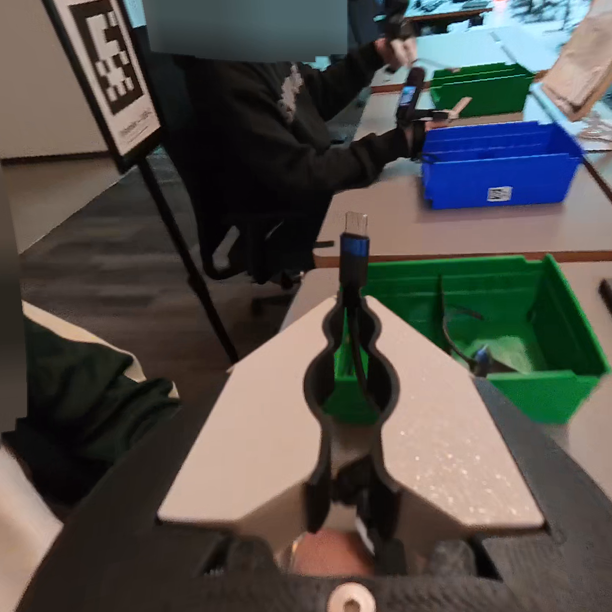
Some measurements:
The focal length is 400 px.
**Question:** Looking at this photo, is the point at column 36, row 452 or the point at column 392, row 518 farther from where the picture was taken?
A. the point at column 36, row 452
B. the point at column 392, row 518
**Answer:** A. the point at column 36, row 452

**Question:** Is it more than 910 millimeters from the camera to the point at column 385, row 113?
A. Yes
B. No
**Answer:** A. Yes

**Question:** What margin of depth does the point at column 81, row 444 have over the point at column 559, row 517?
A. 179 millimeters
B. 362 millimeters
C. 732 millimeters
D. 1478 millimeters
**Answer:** B. 362 millimeters

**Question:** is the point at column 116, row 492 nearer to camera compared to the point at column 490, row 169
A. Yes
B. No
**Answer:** A. Yes

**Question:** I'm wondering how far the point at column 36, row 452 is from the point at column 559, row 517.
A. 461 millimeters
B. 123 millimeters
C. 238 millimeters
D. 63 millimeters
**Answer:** A. 461 millimeters

